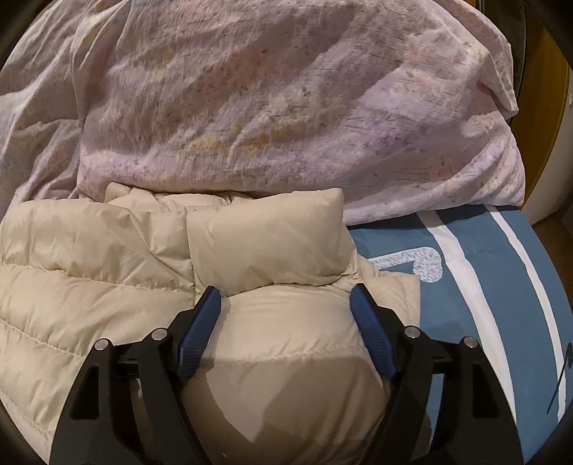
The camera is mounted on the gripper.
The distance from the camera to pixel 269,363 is 7.3 cm.
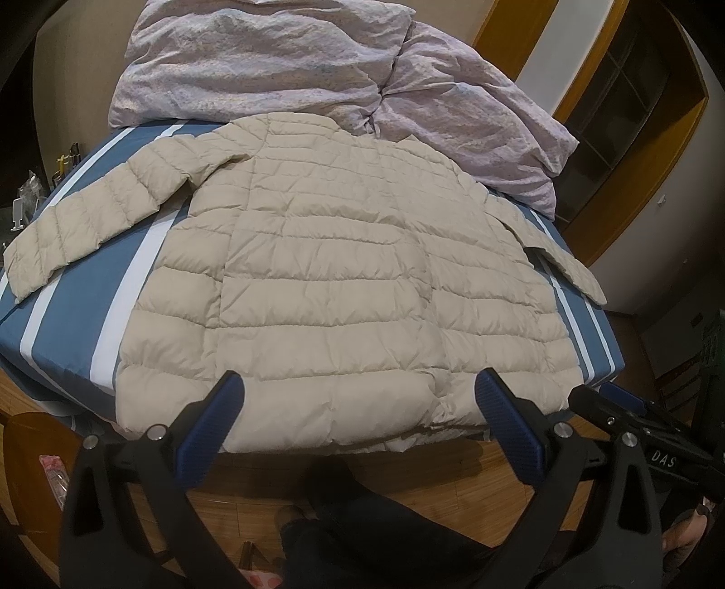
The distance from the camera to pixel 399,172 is 46.0 cm.
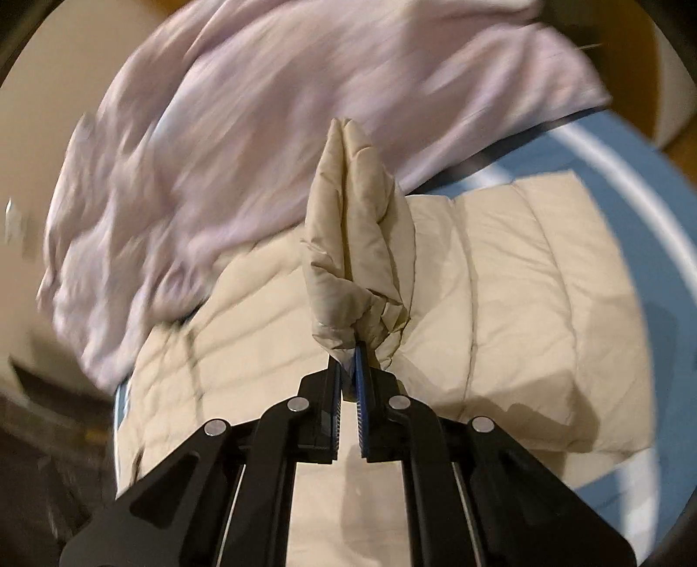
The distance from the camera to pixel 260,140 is 20.3 cm.
